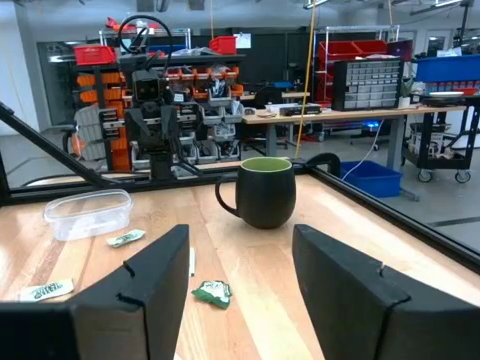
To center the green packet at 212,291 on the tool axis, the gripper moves 1 cm to the left and 20 cm down.
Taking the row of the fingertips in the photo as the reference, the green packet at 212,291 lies below it.
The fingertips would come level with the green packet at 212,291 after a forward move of 22 cm.
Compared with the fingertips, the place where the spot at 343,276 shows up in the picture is lower.
